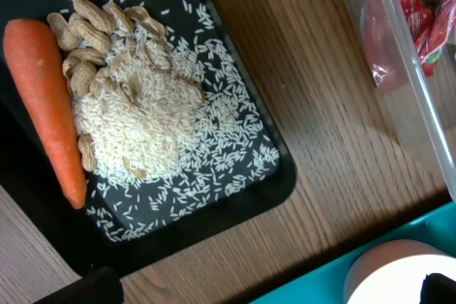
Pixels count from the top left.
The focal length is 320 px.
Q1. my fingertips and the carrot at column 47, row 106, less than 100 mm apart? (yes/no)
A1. No

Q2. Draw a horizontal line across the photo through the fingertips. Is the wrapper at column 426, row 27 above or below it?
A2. In the photo, the wrapper at column 426, row 27 is above the fingertips.

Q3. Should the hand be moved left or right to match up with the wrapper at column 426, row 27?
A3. Should be right.

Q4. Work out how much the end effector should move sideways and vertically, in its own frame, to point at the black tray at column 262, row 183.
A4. The gripper should go 0.7 cm to the left and 4.9 cm down.

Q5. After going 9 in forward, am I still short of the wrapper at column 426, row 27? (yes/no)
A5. No

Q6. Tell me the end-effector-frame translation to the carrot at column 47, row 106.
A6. In the gripper's frame, the offset from the fingertips to the carrot at column 47, row 106 is 15.2 cm to the left, 2.1 cm up and 13.9 cm forward.

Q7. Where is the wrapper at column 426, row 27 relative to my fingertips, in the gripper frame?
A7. In the tool frame, the offset from the fingertips to the wrapper at column 426, row 27 is 10.3 cm to the right, 6.8 cm up and 15.9 cm forward.

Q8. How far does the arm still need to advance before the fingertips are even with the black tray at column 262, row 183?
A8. 15.8 cm or so.

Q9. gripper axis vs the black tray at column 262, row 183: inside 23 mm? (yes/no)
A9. No

